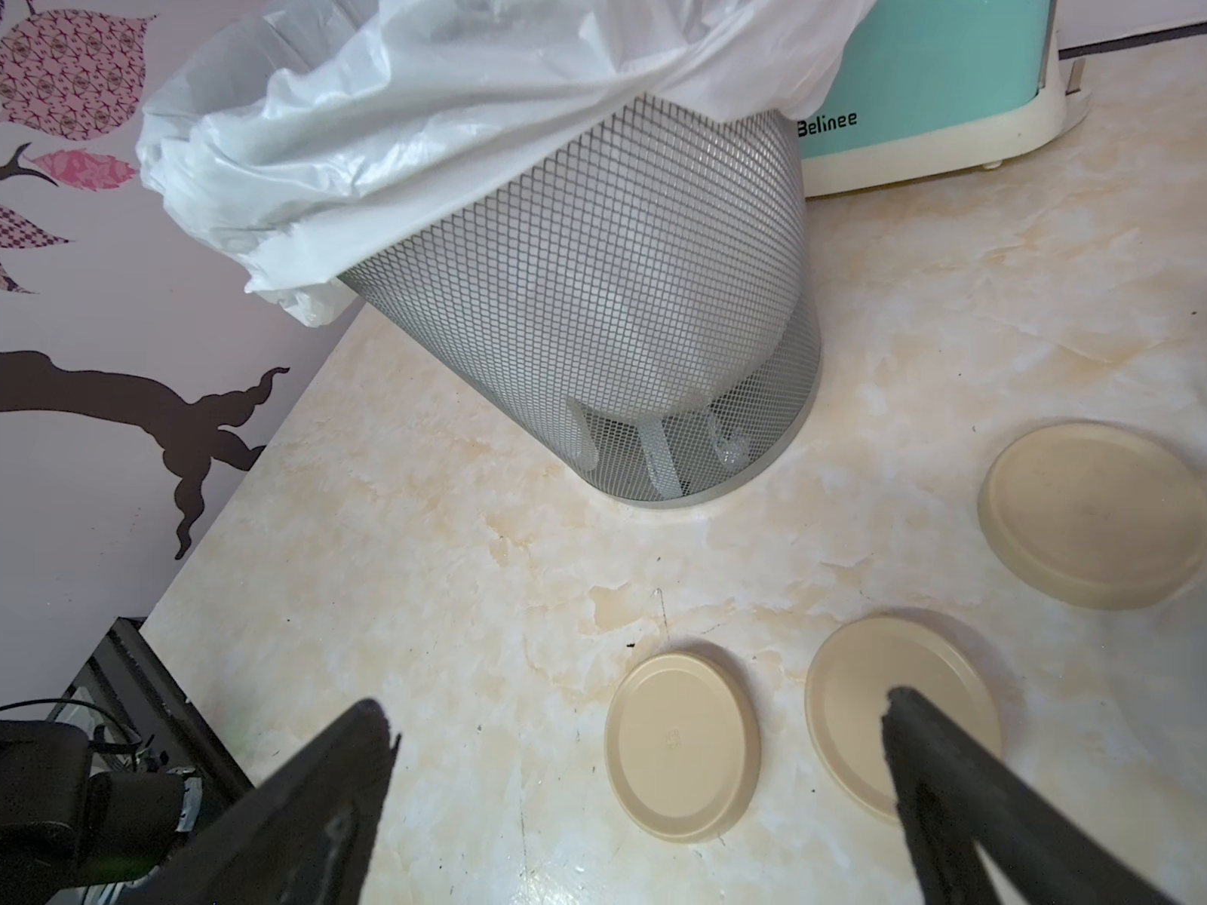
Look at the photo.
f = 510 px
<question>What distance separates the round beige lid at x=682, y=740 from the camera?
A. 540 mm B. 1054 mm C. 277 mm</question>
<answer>C</answer>
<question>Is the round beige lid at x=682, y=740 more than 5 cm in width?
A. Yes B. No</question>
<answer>A</answer>
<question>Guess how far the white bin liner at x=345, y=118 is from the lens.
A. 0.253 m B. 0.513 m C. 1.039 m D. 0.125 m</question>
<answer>D</answer>
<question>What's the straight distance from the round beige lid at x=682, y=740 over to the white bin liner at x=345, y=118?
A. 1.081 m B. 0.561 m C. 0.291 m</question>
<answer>C</answer>
